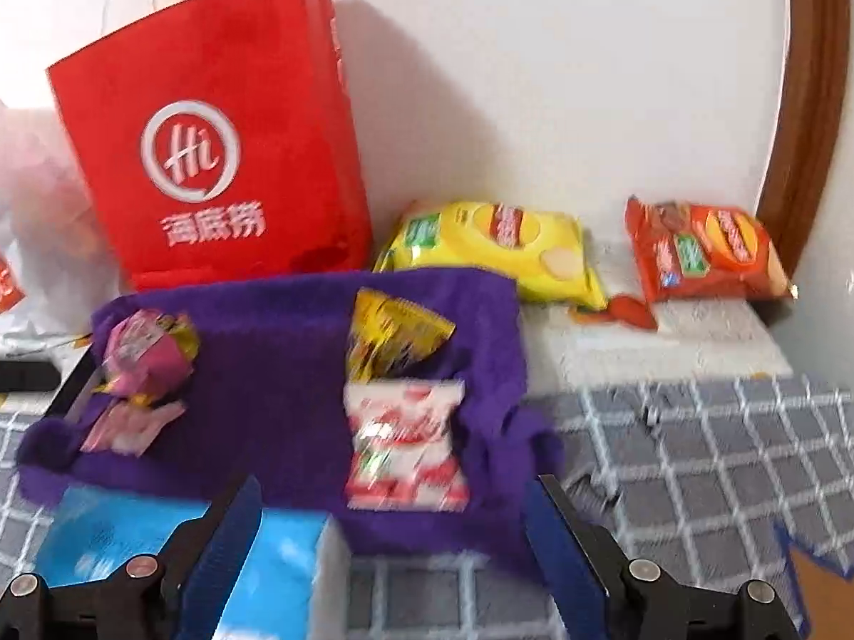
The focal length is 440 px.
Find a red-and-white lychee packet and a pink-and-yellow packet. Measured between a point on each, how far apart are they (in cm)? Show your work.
Red-and-white lychee packet: pixel (407, 442), depth ≈ 22.9 cm
Pink-and-yellow packet: pixel (144, 354), depth ≈ 24.8 cm
Offset across the image ≈ 17.3 cm
Depth offset = 24.8 − 22.9 = 1.9 cm
Straight-line distance = √(offset across the image² + depth offset²) = √(17.3² + 1.9²) = 17.4 cm
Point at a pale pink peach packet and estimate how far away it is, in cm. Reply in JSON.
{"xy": [131, 425], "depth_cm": 24.5}
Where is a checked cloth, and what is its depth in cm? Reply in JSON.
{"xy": [705, 452], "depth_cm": 22.0}
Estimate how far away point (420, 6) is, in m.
0.275
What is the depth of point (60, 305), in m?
0.345
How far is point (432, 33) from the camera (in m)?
0.293
